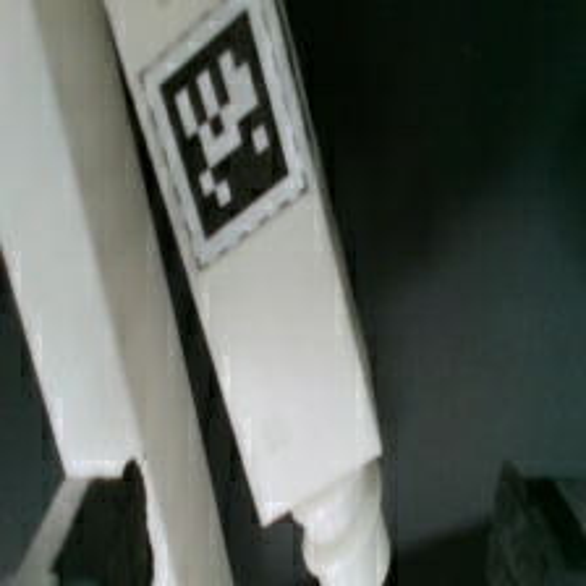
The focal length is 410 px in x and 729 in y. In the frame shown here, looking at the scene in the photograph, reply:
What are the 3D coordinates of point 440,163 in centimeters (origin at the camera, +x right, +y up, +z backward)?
(3.8, 1.9, -11.1)

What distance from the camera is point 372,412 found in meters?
0.092

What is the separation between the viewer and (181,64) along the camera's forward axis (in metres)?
0.081

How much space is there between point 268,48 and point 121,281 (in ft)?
0.154

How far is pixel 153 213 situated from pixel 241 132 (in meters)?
0.047

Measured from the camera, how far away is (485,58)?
0.347 ft

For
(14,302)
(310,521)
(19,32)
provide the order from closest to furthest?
1. (19,32)
2. (310,521)
3. (14,302)

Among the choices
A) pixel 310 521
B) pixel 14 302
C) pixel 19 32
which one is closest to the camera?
pixel 19 32

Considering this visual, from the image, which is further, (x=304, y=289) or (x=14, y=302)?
(x=14, y=302)

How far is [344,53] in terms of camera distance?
0.108 metres

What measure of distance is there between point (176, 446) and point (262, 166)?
0.175 ft

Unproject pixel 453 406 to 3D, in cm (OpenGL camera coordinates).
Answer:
(4.7, -2.0, -12.3)

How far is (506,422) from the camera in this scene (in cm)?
12.3

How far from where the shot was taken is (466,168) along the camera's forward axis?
11.1 cm

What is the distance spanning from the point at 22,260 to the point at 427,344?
4.05 inches

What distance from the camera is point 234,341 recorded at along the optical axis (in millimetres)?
91

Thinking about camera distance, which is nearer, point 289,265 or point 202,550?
point 289,265

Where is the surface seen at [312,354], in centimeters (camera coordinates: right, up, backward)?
(0.3, -0.8, -9.0)

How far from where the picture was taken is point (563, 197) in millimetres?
111

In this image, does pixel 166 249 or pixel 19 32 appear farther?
pixel 166 249

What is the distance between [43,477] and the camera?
13.6 cm

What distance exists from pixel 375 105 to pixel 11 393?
122mm

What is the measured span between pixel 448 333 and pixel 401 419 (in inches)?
0.79
